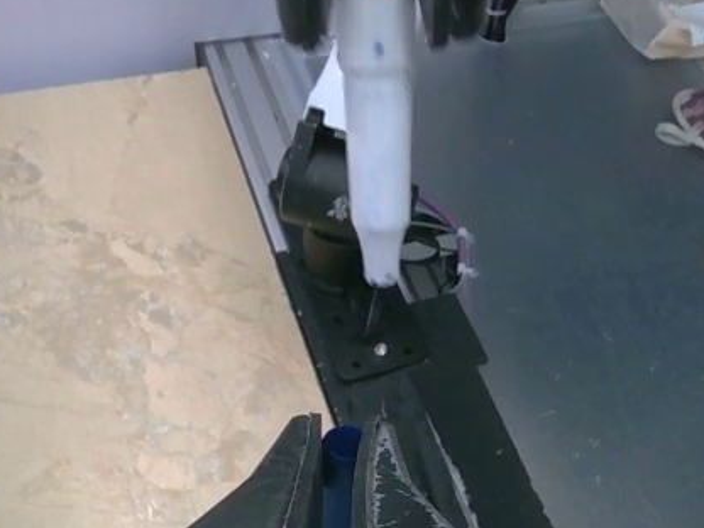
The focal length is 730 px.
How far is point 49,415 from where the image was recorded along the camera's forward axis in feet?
1.599

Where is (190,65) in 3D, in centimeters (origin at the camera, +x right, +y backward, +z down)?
(-15.9, -74.1, -19.5)

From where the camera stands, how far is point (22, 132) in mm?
645

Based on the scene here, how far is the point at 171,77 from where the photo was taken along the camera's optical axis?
0.707 m

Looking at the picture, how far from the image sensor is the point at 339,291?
545mm

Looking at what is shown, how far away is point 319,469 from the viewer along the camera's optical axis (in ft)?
0.419

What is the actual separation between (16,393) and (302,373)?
194 mm

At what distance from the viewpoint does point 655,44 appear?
76.5 centimetres

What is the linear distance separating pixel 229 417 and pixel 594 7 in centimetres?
63.1

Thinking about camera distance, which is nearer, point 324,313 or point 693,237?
point 324,313

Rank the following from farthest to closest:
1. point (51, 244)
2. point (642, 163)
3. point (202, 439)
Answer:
point (642, 163) > point (51, 244) > point (202, 439)

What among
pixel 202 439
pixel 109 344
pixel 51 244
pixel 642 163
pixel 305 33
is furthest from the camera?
pixel 642 163

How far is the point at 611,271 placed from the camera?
1.969 ft

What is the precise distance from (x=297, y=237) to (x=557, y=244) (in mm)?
219

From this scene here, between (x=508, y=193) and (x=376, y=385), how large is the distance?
0.230 metres

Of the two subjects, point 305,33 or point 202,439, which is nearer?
point 305,33

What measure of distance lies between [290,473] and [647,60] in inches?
30.88

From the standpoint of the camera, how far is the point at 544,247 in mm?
610

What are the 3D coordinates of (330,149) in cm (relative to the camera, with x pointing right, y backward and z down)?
(-1.3, -45.1, -6.9)

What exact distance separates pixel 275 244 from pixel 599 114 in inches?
14.14

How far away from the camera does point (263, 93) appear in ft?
2.293

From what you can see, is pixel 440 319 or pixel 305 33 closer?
pixel 305 33

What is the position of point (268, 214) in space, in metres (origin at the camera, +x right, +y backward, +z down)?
(-0.069, -0.611, -0.040)
